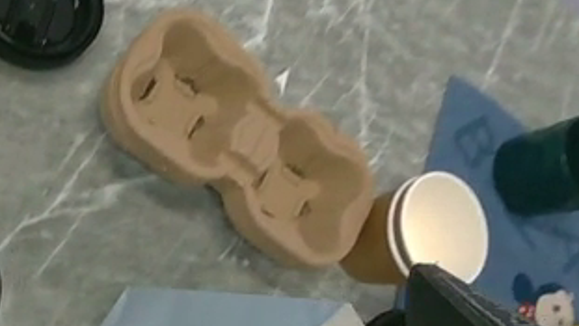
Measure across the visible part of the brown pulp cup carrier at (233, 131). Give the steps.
True size ≈ 21.6 cm
Endpoints: (127, 53), (362, 227)
Apparent size = √((362 − 127)² + (227 − 53)²) = 292 px
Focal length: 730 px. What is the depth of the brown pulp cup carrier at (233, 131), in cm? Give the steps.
Depth = focal length × true size ÷ apparent size = 730 × 21.6 ÷ 292 = 54.0 cm
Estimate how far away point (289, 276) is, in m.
0.591
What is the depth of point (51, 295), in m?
0.490
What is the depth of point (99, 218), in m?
0.518
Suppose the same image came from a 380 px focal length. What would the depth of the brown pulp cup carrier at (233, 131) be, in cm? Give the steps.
Depth = focal length × true size ÷ apparent size = 380 × 21.6 ÷ 292 = 28.1 cm
